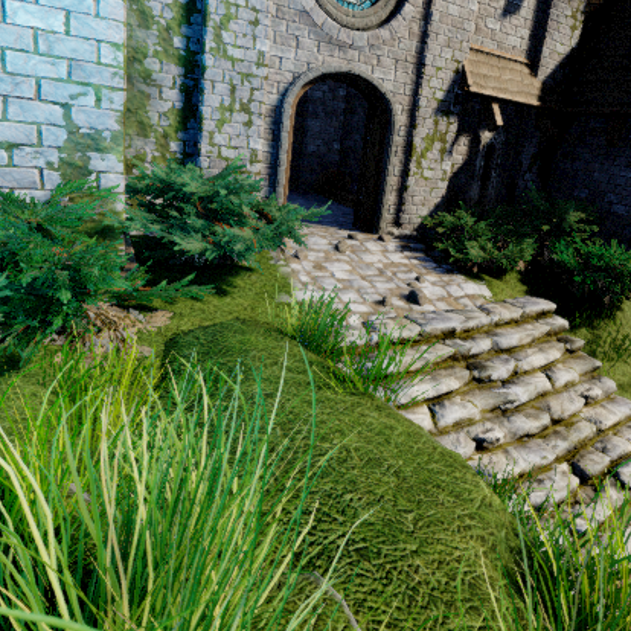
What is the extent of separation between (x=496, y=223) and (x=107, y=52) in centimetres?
670

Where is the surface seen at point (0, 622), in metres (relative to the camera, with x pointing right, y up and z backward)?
(-0.89, -0.88, -1.66)

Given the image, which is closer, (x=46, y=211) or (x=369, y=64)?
(x=46, y=211)

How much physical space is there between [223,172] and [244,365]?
3540 mm

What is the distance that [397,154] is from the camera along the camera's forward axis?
29.2 ft

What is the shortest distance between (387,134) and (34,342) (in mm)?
6819

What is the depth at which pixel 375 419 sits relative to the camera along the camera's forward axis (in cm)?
358

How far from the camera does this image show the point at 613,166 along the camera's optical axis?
906 cm

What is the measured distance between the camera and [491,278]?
8082mm

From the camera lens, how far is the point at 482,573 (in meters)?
2.35

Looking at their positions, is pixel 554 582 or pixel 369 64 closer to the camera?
pixel 554 582

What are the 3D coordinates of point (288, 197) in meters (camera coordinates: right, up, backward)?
(-0.66, 3.13, -12.74)

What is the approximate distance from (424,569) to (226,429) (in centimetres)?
154

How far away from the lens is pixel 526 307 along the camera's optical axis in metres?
7.17

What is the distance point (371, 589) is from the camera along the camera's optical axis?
7.28 feet

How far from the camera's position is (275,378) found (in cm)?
388

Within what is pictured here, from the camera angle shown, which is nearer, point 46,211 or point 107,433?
point 107,433

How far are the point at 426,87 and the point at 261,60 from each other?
3.11 m

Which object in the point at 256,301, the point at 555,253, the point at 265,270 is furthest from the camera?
the point at 555,253

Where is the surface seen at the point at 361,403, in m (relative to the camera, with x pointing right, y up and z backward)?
(0.37, -0.65, -3.79)

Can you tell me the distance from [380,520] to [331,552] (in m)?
0.31

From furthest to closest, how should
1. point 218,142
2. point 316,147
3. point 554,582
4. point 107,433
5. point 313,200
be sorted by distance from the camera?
point 316,147 > point 313,200 > point 218,142 > point 107,433 > point 554,582

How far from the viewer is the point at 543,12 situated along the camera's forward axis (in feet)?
29.5
